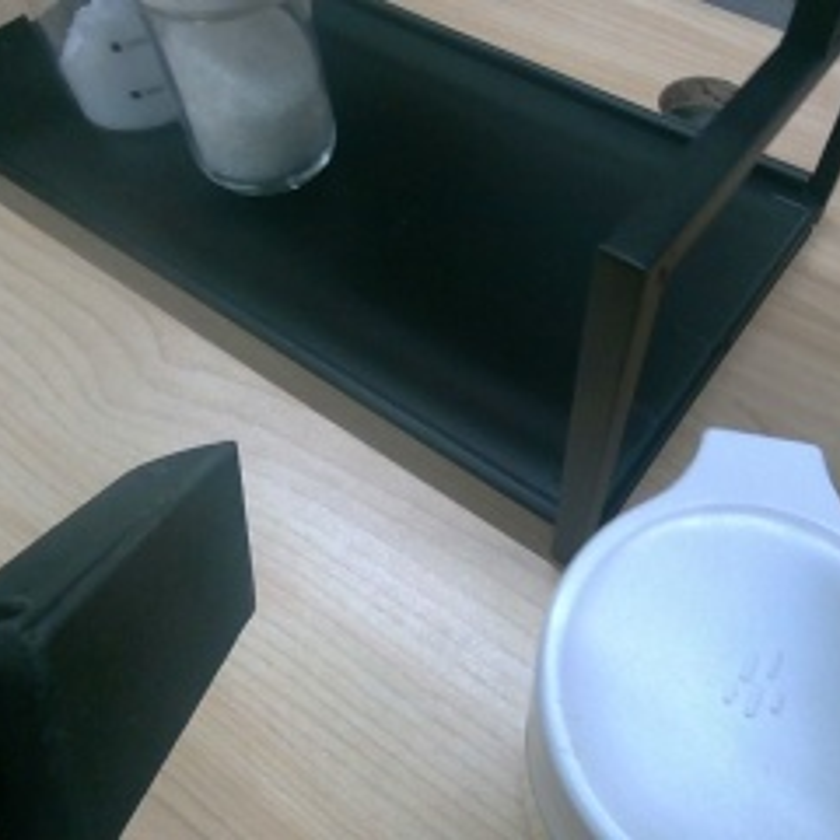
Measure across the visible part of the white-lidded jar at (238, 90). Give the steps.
True span ~ 5.5 cm
Opposite edges: (181, 103), (319, 74)
Apparent span = sqrt((319 - 181)**2 + (103 - 74)**2) = 141 px
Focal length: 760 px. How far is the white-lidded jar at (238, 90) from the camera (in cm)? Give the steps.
Distance = focal length * true span / apparent span = 760 * 5.5 / 141 = 29.6 cm
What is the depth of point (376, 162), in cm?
34.9
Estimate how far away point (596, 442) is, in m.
0.17
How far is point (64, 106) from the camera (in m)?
0.37
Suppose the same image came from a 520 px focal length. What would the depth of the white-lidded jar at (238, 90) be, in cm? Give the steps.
Distance = focal length * true span / apparent span = 520 * 5.5 / 141 = 20.3 cm
